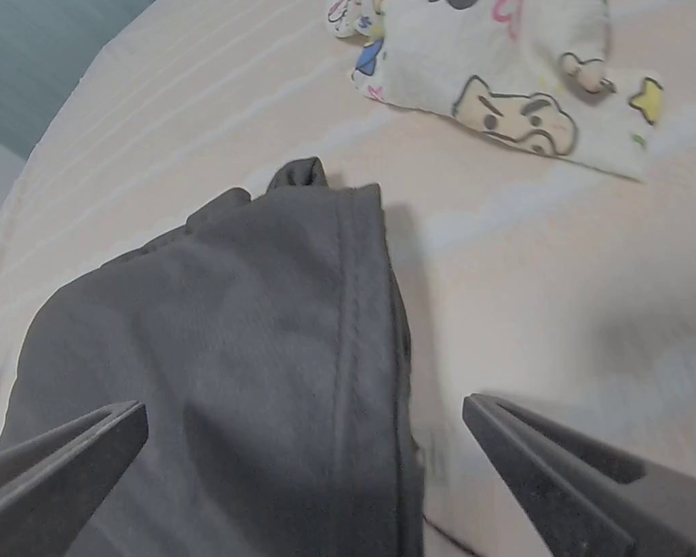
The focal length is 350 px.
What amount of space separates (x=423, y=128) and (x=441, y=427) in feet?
0.418

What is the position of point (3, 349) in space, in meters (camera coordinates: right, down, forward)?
(-0.386, 0.096, 0.285)

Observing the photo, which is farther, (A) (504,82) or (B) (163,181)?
(B) (163,181)

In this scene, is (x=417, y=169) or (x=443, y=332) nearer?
(x=443, y=332)

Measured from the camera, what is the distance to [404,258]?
138mm

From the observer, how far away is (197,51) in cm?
35.1

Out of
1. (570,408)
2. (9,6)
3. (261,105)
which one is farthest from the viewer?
(9,6)

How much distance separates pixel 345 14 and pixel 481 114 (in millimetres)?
133

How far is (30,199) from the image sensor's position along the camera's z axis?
470 millimetres

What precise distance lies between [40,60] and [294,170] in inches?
83.00

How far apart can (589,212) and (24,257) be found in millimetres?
582

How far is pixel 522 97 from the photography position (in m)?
0.122

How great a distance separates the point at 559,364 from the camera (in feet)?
0.332

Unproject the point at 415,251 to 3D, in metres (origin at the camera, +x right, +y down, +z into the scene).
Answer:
(0.026, -0.010, 0.137)

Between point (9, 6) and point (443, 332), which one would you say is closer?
point (443, 332)

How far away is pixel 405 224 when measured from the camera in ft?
0.471

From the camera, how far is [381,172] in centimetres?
15.9

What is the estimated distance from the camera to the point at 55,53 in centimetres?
115.6

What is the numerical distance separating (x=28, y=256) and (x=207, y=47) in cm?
36.5

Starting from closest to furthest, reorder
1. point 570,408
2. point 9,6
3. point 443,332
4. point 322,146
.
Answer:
1. point 570,408
2. point 443,332
3. point 322,146
4. point 9,6

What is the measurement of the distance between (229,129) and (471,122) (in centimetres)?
17.9

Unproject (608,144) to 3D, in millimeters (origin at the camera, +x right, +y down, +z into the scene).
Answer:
(100, -46, 111)

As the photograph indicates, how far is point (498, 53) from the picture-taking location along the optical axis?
121 millimetres
